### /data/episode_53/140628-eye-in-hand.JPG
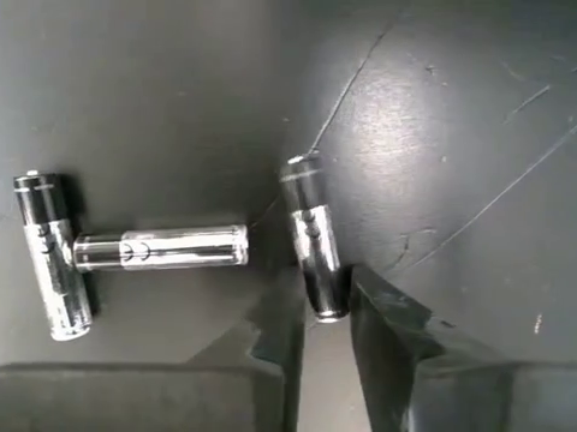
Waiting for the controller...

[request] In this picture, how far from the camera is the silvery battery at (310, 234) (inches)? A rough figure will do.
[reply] 4
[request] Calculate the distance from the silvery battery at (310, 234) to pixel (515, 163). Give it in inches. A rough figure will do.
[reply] 2
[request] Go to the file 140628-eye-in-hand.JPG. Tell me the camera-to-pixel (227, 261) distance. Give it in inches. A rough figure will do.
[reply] 4
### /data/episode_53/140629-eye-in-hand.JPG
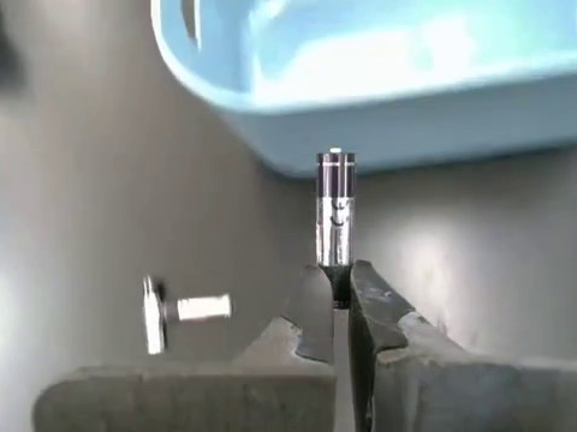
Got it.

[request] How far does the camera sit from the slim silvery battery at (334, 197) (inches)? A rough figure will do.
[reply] 4
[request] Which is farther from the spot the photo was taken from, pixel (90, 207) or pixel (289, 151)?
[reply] pixel (90, 207)
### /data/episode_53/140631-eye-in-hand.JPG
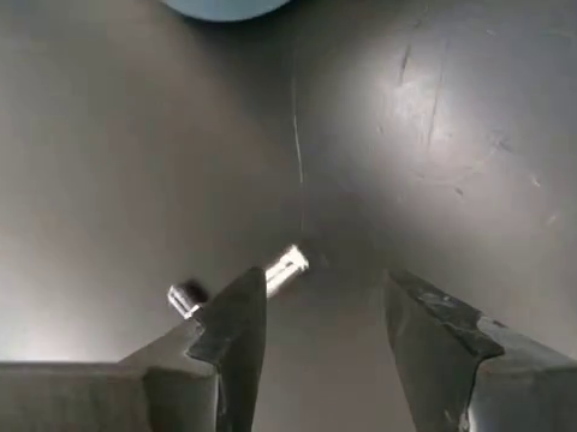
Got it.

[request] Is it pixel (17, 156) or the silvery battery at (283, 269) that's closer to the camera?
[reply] silvery battery at (283, 269)
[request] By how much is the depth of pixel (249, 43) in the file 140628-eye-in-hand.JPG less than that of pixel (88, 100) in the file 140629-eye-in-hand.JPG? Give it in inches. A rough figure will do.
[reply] 8
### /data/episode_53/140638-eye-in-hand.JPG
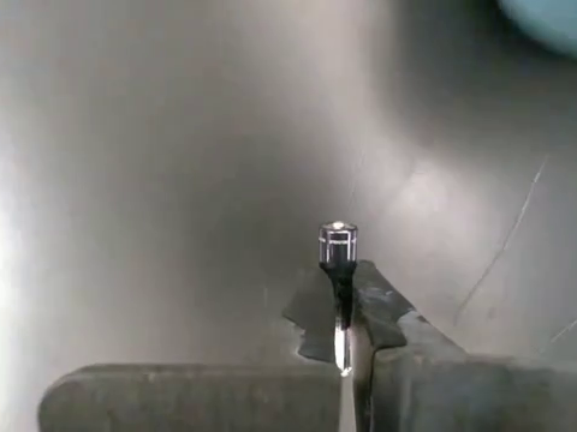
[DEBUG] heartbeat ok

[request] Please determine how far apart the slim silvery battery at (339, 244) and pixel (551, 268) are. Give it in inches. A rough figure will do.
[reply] 4
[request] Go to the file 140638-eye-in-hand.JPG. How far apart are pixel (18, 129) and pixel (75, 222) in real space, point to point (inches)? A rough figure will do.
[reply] 2
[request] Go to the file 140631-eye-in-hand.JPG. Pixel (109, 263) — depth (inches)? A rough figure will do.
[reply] 7
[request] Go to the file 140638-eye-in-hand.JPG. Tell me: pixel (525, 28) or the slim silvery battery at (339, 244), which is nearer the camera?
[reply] slim silvery battery at (339, 244)
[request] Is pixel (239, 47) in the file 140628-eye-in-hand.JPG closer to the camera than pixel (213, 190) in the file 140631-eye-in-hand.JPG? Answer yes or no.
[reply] Yes
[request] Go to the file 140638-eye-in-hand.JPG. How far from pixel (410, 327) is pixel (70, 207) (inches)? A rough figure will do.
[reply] 6
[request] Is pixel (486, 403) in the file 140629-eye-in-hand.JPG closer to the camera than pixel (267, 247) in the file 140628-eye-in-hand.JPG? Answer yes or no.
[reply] Yes
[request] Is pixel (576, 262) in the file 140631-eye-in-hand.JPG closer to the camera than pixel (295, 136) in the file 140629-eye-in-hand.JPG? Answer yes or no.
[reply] Yes
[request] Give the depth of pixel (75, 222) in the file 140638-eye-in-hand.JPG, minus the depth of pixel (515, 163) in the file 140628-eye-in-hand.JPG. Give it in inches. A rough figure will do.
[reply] 2
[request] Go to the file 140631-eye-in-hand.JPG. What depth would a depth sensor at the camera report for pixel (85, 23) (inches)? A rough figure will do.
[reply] 7
